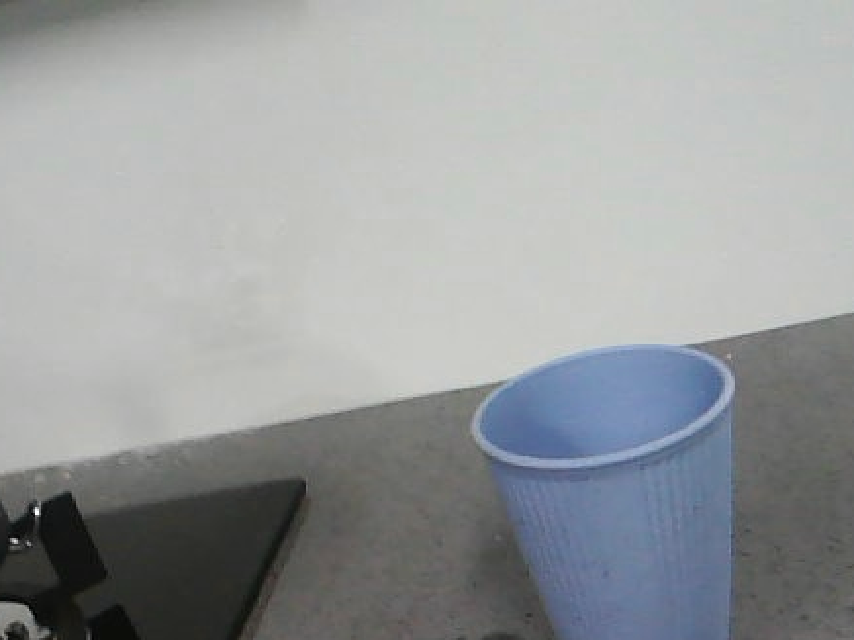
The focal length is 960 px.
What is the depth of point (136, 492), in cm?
57.5
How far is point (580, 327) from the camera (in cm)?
58.4
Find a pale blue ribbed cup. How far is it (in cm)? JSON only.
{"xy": [621, 582], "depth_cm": 28.8}
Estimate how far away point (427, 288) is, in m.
0.578
